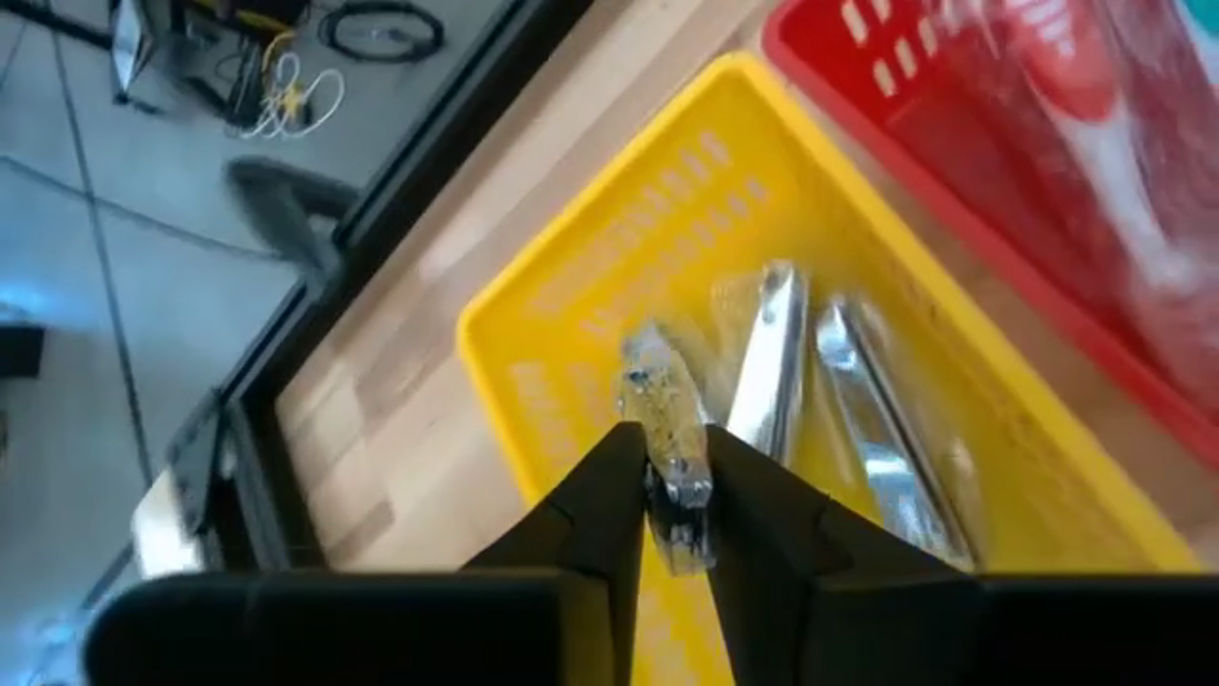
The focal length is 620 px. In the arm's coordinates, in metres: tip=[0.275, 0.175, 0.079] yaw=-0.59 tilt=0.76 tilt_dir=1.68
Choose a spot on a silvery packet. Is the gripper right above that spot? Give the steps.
Silvery packet: pixel (661, 429)
Going straight down, the gripper lands at: (671, 456)
Offset right in the picture ≈ 0.003 m
Offset up in the picture ≈ 0.004 m
Picture right, in the arm's axes = (cos(yaw), sin(yaw)) = (cos(-0.59), sin(-0.59)) = (0.831, -0.556)
Picture up, in the arm's axes = (-sin(yaw), cos(yaw)) = (0.556, 0.831)
Move = offset right × picture right + offset up × picture up = 0.003 × (0.831, -0.556) + 0.004 × (0.556, 0.831) = (0.005, 0.002) m
New position = tip + move = (0.275, 0.175) + (0.005, 0.002) = (0.280, 0.177) m
Length of the move = √(0.005² + 0.002²) = 0.005 m
Lined up (within 0.02 m)? 0.005 < 0.02, so yes
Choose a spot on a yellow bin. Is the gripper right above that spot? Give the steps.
Yellow bin: pixel (551, 334)
Going straight down, the gripper lands at: (671, 456)
Offset right in the picture ≈ -0.072 m
Offset up in the picture ≈ 0.043 m
Picture right, in the arm's axes = (cos(yaw), sin(yaw)) = (cos(-0.59), sin(-0.59)) = (0.831, -0.556)
Picture up, in the arm's axes = (-sin(yaw), cos(yaw)) = (0.556, 0.831)
Move = offset right × picture right + offset up × picture up = -0.072 × (0.831, -0.556) + 0.043 × (0.556, 0.831) = (-0.036, 0.076) m
New position = tip + move = (0.275, 0.175) + (-0.036, 0.076) = (0.239, 0.251) m
Length of the move = √((-0.036)² + 0.076²) = 0.084 m
Lined up (within 0.02 m)? 0.084 ≥ 0.02, so no
